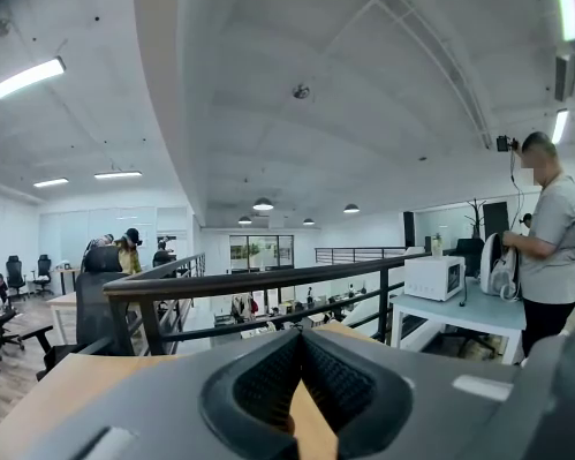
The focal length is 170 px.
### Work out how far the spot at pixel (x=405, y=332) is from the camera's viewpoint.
The spot at pixel (x=405, y=332) appears at a camera distance of 1.36 metres.

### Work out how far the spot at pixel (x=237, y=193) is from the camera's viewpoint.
The spot at pixel (x=237, y=193) appears at a camera distance of 6.97 metres.

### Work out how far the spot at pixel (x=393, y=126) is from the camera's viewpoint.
The spot at pixel (x=393, y=126) appears at a camera distance of 3.18 metres.

